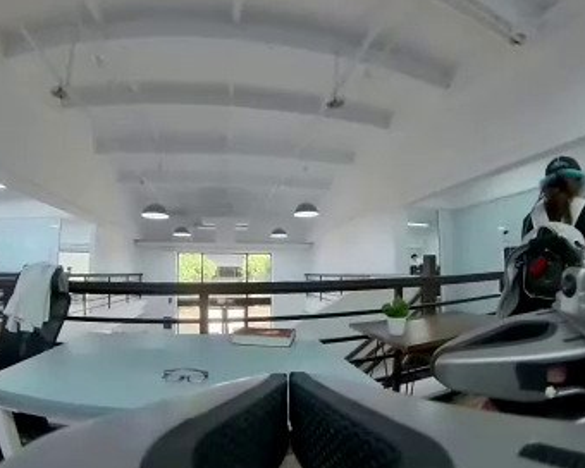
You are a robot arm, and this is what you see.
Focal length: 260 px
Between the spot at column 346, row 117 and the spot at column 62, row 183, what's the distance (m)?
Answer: The distance is about 5.27 m.
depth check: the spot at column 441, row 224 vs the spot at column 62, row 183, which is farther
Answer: The spot at column 441, row 224, I'd say.
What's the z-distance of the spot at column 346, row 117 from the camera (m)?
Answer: That's 4.54 m.
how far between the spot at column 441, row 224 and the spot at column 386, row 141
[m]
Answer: roughly 2.27 m
